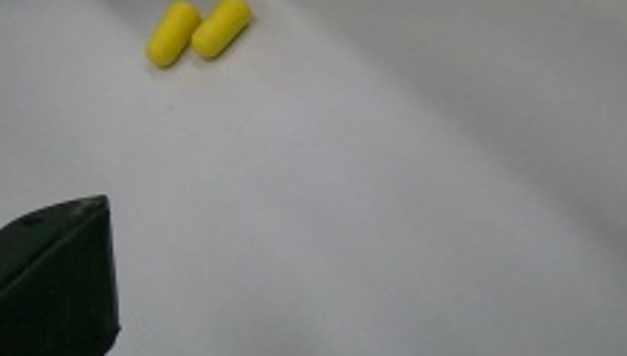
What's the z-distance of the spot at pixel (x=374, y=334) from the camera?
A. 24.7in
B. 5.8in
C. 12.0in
B

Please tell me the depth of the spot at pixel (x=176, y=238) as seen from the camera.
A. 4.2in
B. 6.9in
B

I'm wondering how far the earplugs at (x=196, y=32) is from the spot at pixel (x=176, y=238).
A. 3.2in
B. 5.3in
A

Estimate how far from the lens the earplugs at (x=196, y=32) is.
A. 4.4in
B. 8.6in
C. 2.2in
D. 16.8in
B

